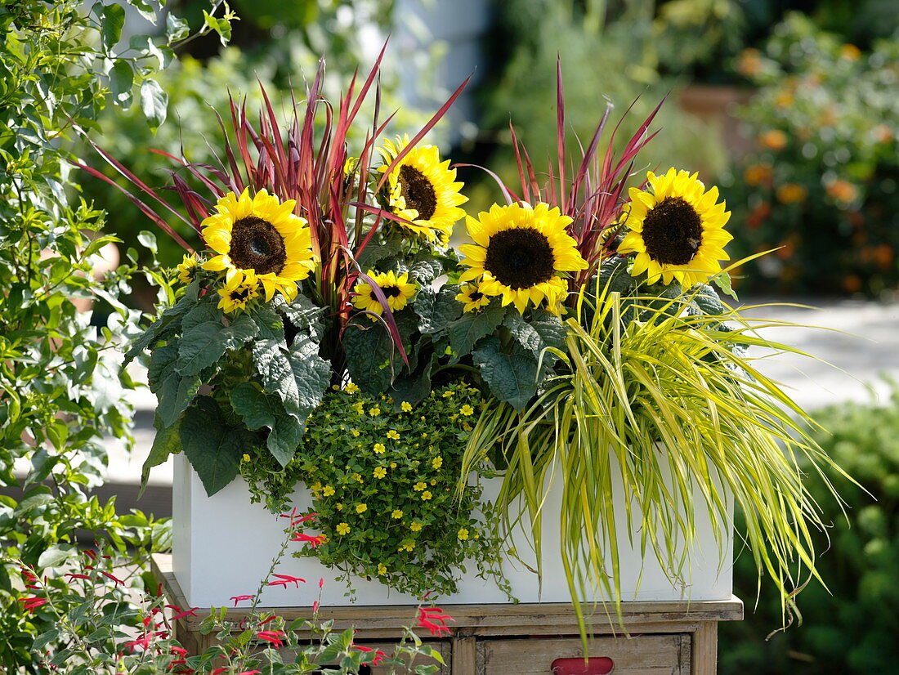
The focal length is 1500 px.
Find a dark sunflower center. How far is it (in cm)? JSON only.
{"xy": [673, 232], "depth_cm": 164.3}
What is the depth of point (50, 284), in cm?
177.8
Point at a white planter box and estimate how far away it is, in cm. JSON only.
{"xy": [258, 536], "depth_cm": 160.3}
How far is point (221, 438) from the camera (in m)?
1.59
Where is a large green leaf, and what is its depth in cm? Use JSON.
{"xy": [213, 444], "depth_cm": 158.1}
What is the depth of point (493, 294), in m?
1.59
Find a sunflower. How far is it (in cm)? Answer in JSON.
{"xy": [521, 254], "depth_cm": 159.3}
